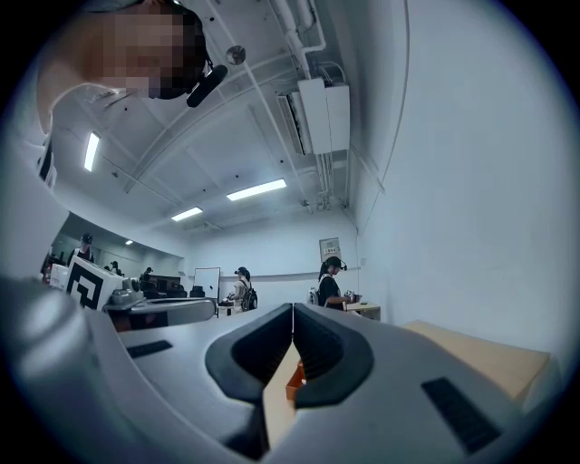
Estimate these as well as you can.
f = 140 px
**Question:** What's the depth to the spot at column 250, row 155?
Options: 11.1 feet | 7.8 feet | 5.4 feet | 3.8 feet
**Answer:** 7.8 feet

**Question:** how far away is the spot at column 227, row 219 from the camera in this shot
Options: 23.6 feet | 12.7 feet
**Answer:** 12.7 feet

**Question:** depth of the spot at column 201, row 178
Options: 9.1 feet | 3.1 feet | 5.3 feet | 15.6 feet
**Answer:** 9.1 feet

**Question:** Give me the range from the camera to the spot at column 342, row 223.
Options: 10.7 feet | 7.2 feet
**Answer:** 10.7 feet

**Question:** Tell me if the spot at column 373, row 250 is nearer to the camera than 9 feet.
Options: Yes | No
**Answer:** Yes

**Question:** Distance from the spot at column 307, row 246 to the spot at column 254, row 136?
Options: 16.7 feet | 8.5 feet | 2.2 feet | 4.3 feet
**Answer:** 8.5 feet

**Question:** Estimate the true distance between the spot at column 373, row 250 and the spot at column 342, row 223.
Options: 8.9 feet | 4.5 feet
**Answer:** 4.5 feet

